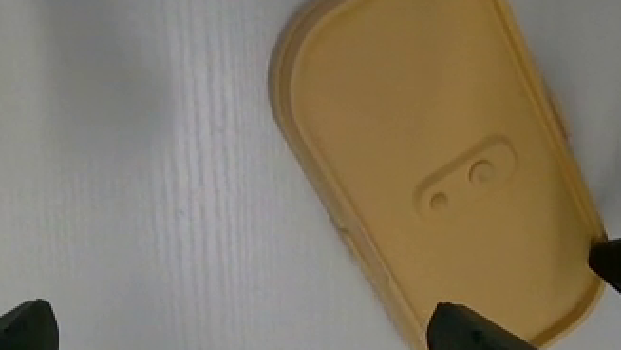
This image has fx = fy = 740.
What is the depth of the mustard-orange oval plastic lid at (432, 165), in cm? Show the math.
Actual size ≈ 10.2 cm
Edge pixels: (332, 216), (551, 106)
Size in pixels = sqrt((551 - 332)^2 + (216 - 106)^2) = 245 px
Depth = focal length * actual size / size in pixels = 740 * 10.2 / 245 = 30.8 cm
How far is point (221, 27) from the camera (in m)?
0.27
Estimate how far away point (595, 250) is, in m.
0.33
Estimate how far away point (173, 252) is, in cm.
29.2
